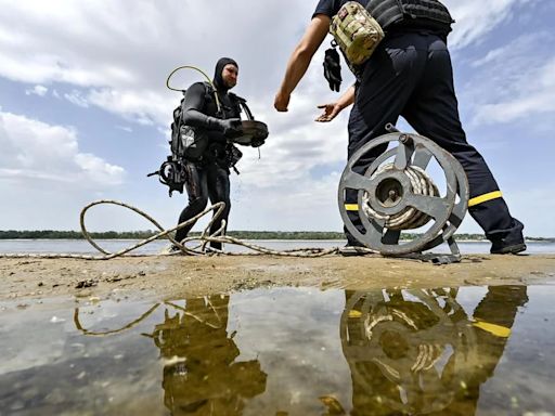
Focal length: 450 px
farther from camera: the black glove at pixel [333, 69] or the coiled rope at pixel [409, 212]? Return JSON.
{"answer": "black glove"}
Would the coiled rope at pixel [409, 212] go between two walls 2 feet apart? Return JSON.
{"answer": true}
Depth to the cable reel at pixel [404, 196], please. [feet] Return JSON.
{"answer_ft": 6.0}
How far does the black boot at pixel [510, 242] lie from the point of view of this shot (feet)? Return JSON.
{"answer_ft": 6.4}
